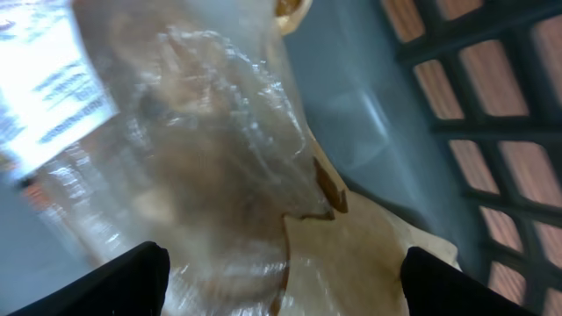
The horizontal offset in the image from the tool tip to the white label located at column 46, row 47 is seven centimetres left.
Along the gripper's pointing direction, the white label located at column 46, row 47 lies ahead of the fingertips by two centimetres.
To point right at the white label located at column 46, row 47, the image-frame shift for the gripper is up.
